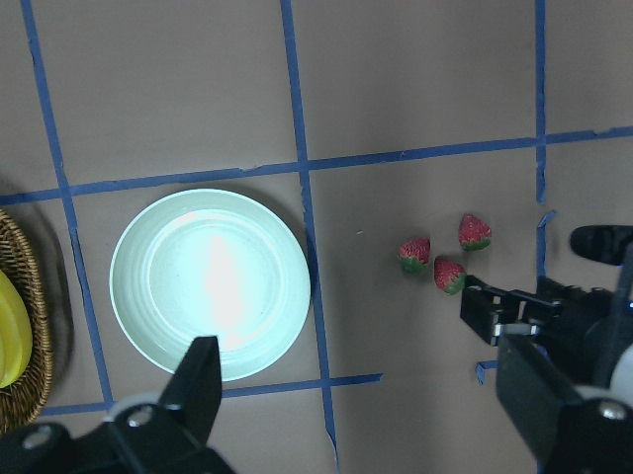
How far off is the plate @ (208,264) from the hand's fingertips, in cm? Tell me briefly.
My estimate: 33.6 cm.
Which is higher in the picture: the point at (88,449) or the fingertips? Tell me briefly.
The fingertips are higher in the picture.
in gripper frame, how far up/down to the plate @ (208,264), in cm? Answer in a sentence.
It's 5.4 cm down in the gripper's frame.
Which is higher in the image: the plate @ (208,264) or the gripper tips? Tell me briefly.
In the image, the plate @ (208,264) appears higher than the gripper tips.
